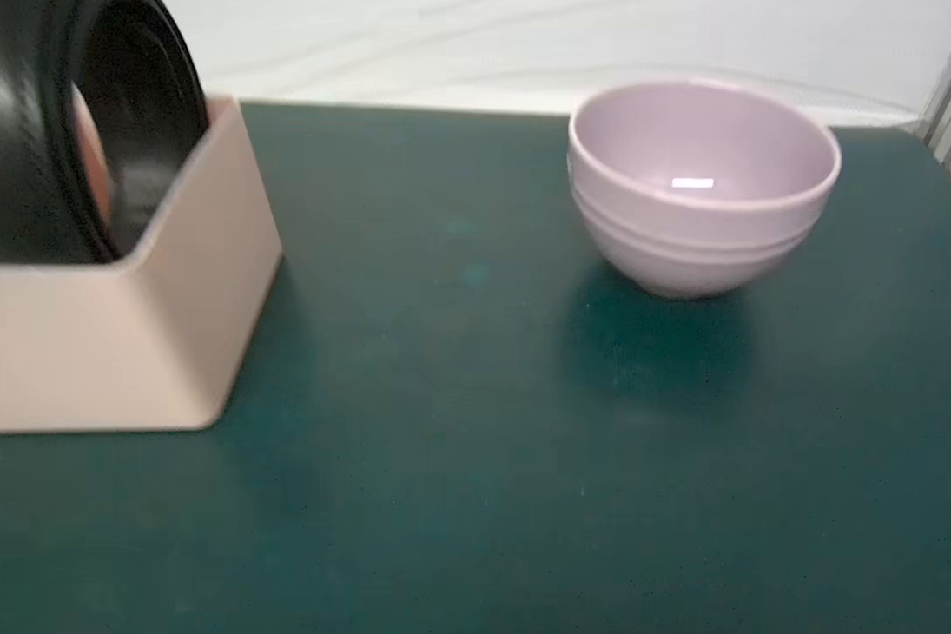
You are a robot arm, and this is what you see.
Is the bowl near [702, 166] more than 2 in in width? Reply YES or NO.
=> YES
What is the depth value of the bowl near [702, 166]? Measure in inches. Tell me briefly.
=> Its depth is about 12.5 in.
